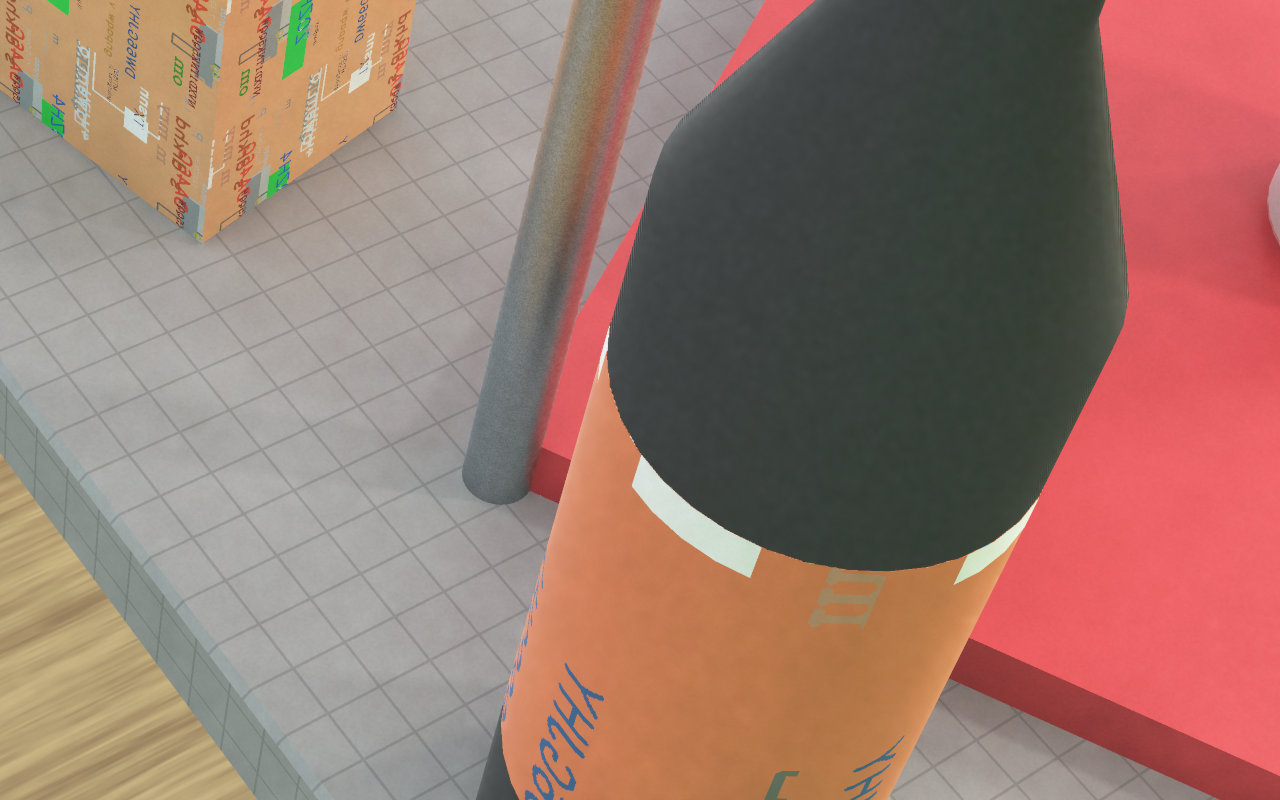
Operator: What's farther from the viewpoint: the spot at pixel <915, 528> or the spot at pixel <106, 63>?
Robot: the spot at pixel <106, 63>
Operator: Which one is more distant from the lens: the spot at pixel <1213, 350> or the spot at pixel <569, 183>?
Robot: the spot at pixel <1213, 350>
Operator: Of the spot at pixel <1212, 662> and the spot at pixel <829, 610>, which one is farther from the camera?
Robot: the spot at pixel <1212, 662>
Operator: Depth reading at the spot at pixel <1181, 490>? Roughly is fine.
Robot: 63 centimetres
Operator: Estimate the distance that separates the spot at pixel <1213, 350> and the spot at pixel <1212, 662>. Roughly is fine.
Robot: 9 centimetres
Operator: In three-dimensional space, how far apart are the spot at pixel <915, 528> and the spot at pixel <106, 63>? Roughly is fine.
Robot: 28 centimetres
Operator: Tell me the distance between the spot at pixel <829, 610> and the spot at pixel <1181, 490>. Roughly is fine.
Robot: 22 centimetres
